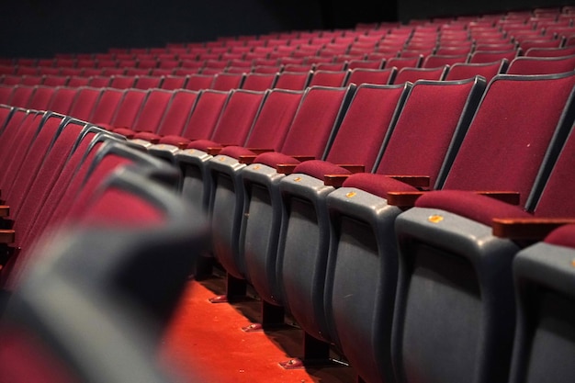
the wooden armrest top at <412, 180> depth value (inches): 174.5
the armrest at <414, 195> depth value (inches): 150.1
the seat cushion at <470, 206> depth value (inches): 134.6
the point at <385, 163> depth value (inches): 198.7
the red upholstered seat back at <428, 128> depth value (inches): 192.7
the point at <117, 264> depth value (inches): 92.5
